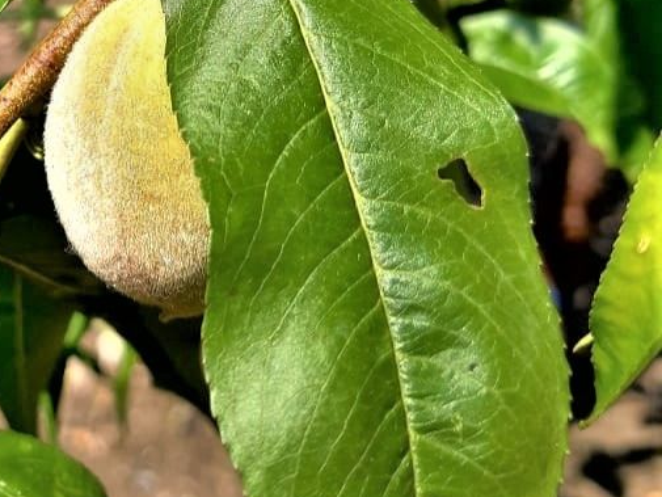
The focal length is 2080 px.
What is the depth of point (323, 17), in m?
0.268
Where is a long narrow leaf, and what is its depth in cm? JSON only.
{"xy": [362, 276], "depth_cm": 26.1}
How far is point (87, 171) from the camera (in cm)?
28.7
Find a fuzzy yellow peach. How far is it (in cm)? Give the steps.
Pixel: (127, 163)
Edge pixels: (100, 12), (167, 314)
Apparent span = sqrt((167 - 100)^2 + (314 - 12)^2) = 309 px
Physical span ≈ 4.2 cm
Distance = focal length * physical span / apparent span = 2080 * 4.2 / 309 = 28.3 cm
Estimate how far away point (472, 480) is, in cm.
25.9
